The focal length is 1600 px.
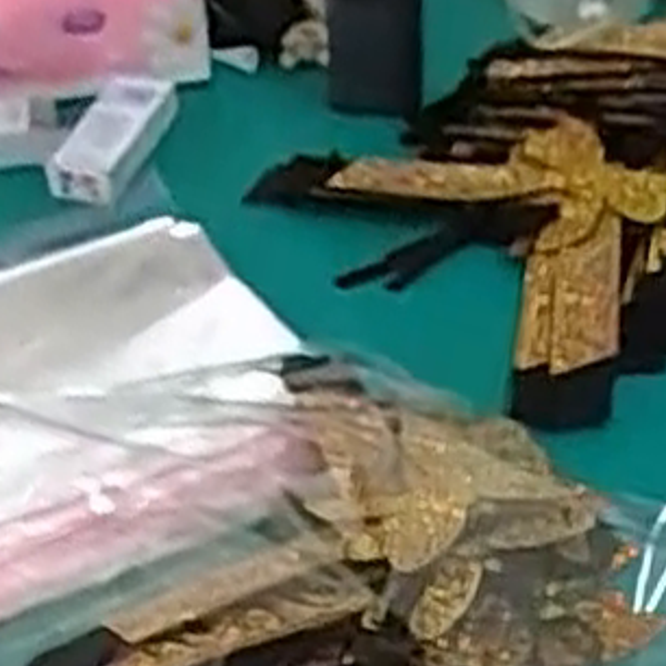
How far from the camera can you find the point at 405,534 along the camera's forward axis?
0.532 metres

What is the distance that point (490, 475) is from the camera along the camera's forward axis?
58.4 cm

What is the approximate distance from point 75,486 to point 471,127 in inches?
14.00

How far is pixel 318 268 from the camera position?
854 mm

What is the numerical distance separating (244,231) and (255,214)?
0.060 ft

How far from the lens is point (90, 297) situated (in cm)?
82.6

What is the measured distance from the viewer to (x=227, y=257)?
85.6 centimetres

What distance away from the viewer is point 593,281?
0.793m

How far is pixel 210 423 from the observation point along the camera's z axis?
0.693 m

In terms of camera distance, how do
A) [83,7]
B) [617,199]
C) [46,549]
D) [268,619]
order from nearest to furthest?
[268,619] → [46,549] → [617,199] → [83,7]

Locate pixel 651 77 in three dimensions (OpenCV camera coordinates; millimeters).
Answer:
(180, -143, 924)

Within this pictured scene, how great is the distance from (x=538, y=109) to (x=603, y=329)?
0.643ft

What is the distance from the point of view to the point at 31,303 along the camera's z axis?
0.808m

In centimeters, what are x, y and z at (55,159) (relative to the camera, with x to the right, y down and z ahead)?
(-15.7, -9.8, 91.3)

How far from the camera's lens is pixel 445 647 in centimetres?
53.2

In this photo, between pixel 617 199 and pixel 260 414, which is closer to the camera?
pixel 260 414

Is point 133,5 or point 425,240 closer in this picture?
point 425,240

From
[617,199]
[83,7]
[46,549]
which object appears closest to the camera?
[46,549]

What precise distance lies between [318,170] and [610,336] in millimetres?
210

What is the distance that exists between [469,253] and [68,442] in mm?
258

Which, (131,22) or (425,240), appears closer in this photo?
(425,240)

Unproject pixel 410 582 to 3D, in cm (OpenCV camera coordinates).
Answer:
(2.5, 8.2, 52.1)

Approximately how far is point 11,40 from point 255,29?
0.155m
